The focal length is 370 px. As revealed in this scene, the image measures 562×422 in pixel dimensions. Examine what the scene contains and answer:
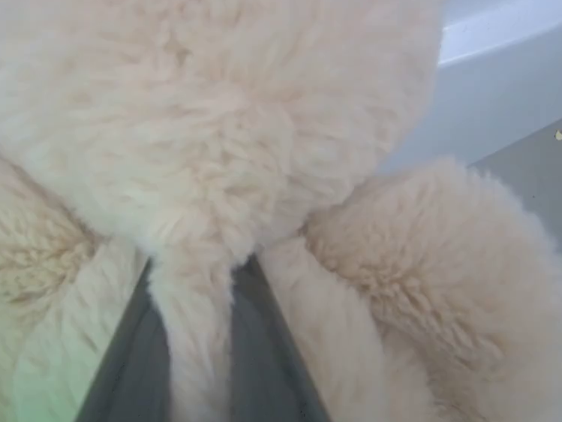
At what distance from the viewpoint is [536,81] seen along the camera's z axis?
0.233 meters

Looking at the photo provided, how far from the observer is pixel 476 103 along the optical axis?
25.0 cm

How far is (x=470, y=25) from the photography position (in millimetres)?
210

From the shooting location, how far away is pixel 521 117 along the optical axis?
0.874 ft

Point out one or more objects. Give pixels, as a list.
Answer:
- plush (202, 85)

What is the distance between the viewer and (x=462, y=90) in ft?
0.774
